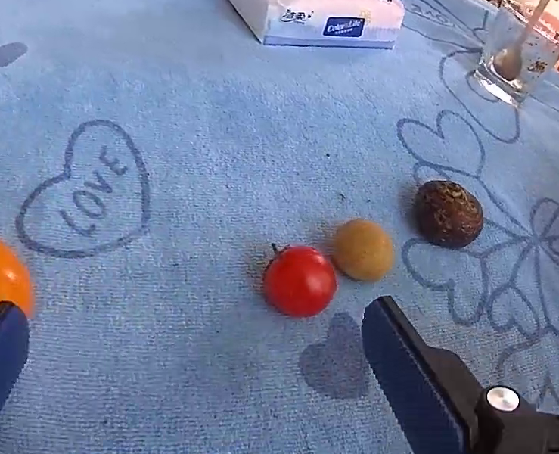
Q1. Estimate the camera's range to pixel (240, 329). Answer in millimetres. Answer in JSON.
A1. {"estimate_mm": 174}

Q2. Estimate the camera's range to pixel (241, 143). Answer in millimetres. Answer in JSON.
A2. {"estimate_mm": 237}

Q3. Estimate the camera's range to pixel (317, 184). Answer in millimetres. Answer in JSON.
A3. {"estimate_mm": 234}

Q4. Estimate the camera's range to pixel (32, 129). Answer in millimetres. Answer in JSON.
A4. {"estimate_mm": 202}

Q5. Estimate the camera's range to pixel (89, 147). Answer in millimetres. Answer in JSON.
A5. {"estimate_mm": 207}

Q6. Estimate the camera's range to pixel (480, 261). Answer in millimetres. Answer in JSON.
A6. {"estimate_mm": 231}

